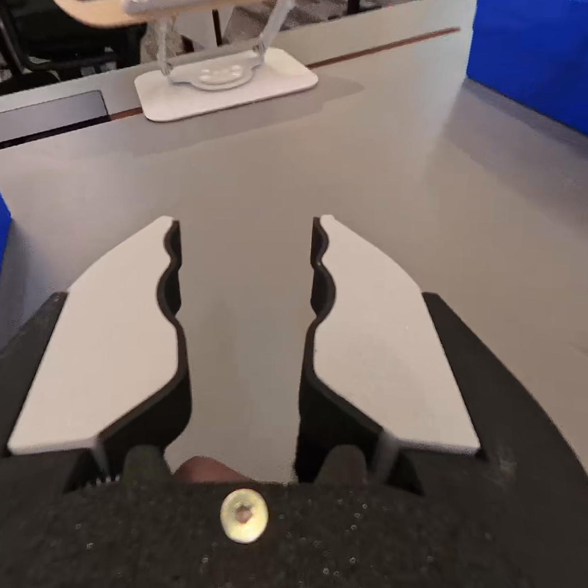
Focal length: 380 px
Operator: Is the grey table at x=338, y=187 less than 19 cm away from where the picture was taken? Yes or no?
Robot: no
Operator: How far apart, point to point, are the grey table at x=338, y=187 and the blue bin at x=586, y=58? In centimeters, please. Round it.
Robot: Somewhere around 24 cm.
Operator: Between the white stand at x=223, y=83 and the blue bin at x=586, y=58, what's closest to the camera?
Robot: The blue bin is closer.
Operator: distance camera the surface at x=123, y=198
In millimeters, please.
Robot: The camera is 328 mm from the surface at x=123, y=198.
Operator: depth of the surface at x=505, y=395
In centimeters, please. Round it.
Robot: Maybe 8 cm.
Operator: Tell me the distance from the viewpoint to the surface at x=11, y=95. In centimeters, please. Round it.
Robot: 48 cm from the camera.
